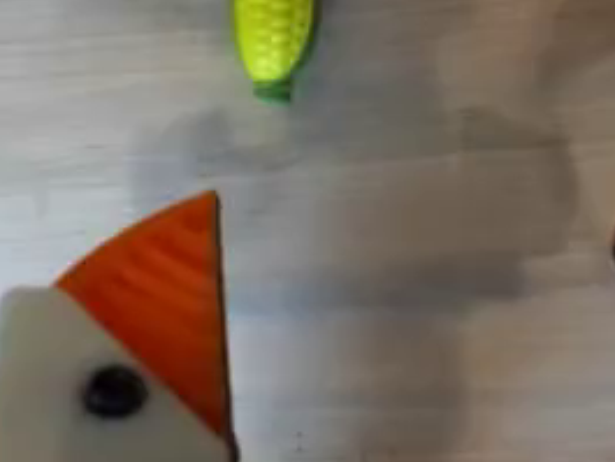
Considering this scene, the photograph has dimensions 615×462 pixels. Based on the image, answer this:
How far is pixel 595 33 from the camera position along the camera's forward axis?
36.7 cm

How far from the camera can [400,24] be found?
36.0 cm

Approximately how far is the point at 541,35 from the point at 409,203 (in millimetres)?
90

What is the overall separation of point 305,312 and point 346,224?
0.144 ft

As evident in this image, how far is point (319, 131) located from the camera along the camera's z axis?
0.37 metres

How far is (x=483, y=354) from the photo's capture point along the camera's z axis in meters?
0.39

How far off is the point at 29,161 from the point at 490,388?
23.0 centimetres

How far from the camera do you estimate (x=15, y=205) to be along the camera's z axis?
362 mm

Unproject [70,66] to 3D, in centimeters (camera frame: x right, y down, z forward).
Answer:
(-10.2, -7.1, 35.2)

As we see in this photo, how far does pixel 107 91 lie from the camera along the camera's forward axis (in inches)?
13.99

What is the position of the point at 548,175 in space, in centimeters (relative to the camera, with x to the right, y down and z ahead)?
(10.4, -2.5, 37.7)

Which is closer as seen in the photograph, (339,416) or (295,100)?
(295,100)

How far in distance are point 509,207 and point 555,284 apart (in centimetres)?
4.1

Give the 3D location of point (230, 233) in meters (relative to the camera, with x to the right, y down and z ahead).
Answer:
(-0.034, 0.001, 0.371)

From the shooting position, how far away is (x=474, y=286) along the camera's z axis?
384 millimetres

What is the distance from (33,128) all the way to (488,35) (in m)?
0.20

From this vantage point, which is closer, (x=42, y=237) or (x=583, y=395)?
(x=42, y=237)

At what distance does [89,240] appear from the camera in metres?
0.37

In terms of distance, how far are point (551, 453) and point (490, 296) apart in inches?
3.17

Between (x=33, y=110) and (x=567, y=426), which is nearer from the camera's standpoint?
(x=33, y=110)

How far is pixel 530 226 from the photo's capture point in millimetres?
381
